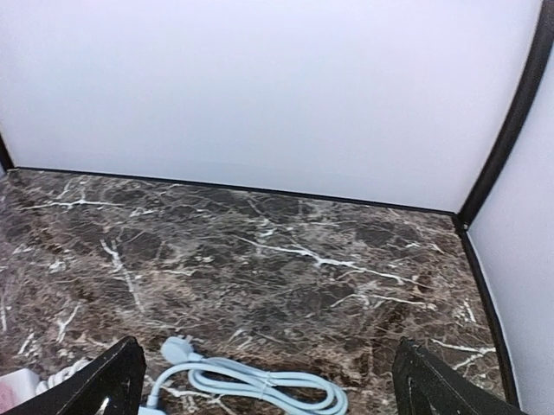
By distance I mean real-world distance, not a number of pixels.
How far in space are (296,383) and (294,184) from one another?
0.377 meters

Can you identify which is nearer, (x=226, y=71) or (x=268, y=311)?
(x=268, y=311)

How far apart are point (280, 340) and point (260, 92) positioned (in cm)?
37.4

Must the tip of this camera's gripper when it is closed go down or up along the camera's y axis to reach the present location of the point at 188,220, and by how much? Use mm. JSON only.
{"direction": "up", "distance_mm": 32}

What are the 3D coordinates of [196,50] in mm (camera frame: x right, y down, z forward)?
(-117, -254, 422)

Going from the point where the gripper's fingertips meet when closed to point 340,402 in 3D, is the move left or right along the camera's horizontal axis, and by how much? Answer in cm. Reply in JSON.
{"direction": "right", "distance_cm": 7.7}

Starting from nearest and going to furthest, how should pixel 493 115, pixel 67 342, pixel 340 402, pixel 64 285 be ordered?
pixel 340 402 → pixel 67 342 → pixel 64 285 → pixel 493 115

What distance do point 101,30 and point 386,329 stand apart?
25.96 inches

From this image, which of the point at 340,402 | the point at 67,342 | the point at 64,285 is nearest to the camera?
the point at 340,402

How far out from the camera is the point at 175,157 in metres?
0.566

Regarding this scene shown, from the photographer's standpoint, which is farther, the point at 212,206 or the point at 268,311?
the point at 212,206

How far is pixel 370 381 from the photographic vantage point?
30.5 centimetres

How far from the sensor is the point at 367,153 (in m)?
0.512

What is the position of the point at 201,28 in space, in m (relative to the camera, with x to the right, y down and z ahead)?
(-0.106, -0.281, 0.398)

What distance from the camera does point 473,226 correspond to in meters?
0.547

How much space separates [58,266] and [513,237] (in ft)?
2.594

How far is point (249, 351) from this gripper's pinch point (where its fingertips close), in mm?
271

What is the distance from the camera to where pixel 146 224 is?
0.483 m

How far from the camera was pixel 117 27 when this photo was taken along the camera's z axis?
0.396 m

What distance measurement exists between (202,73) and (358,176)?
0.339 meters

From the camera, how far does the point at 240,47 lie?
0.414 meters

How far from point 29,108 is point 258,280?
0.647 m

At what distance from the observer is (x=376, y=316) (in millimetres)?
373

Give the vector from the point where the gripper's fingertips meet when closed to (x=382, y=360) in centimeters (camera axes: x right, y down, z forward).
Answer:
(14.4, 14.2, 23.2)

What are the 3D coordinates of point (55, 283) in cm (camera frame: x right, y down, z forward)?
(-33.5, 11.8, 37.4)

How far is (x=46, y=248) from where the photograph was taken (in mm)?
422

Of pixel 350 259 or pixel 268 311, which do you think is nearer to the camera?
pixel 268 311
